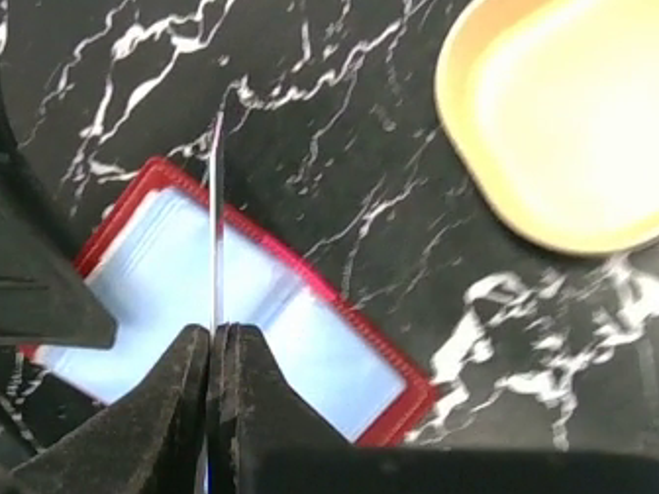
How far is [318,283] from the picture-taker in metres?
0.325

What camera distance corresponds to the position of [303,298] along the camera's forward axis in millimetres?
320

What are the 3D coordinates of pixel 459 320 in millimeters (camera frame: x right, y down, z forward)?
(51, 29, 311)

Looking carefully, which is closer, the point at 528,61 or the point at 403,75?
the point at 528,61

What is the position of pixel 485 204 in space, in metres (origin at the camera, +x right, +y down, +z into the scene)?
(0.061, -0.017, 0.312)

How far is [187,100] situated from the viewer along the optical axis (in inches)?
14.32

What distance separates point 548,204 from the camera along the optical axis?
30.0cm

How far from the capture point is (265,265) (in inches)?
12.76

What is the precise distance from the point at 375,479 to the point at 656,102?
0.287 metres

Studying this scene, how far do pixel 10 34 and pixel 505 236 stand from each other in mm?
284

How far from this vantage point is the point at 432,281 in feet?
1.037

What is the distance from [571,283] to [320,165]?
11.3cm

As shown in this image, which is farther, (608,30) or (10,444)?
(10,444)

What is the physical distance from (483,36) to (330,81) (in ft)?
0.240

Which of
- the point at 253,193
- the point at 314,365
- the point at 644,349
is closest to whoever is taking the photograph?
the point at 644,349

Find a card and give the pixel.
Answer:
[218,214]

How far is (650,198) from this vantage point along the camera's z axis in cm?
28.8

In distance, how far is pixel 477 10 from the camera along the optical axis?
27.9 centimetres
